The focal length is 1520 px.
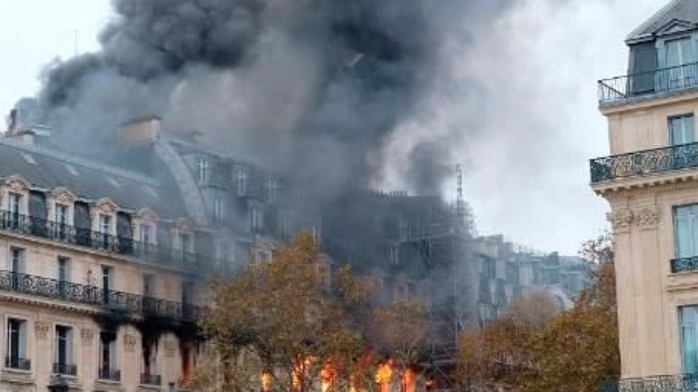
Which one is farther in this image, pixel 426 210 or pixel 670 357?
pixel 426 210

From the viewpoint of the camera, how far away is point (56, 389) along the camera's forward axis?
100ft

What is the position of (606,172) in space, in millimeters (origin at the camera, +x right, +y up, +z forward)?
(7047, 656, 41568)

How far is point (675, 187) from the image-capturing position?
40741 mm

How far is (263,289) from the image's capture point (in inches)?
2147

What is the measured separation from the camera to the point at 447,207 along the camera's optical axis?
68529mm

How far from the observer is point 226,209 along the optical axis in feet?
208

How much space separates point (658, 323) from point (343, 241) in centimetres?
2509

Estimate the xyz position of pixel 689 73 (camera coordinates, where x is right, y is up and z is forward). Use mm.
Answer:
(9346, 3369, 41563)

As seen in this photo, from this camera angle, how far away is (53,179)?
5720cm

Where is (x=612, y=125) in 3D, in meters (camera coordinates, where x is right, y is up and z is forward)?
(7.35, 1.96, 42.30)

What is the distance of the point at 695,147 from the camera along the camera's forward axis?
4050cm

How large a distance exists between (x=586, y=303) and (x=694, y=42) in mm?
15303

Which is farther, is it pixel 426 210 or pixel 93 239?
pixel 426 210

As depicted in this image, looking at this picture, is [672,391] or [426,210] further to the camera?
[426,210]

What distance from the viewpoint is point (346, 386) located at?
55.7 metres

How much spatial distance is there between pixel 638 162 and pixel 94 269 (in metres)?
23.9

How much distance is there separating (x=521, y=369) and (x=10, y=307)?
19290 mm

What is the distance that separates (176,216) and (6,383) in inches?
469

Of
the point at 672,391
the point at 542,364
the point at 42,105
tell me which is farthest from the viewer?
the point at 42,105

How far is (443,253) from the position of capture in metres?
69.1

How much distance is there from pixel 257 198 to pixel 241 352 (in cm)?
975

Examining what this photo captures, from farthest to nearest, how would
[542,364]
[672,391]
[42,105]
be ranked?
[42,105] → [542,364] → [672,391]
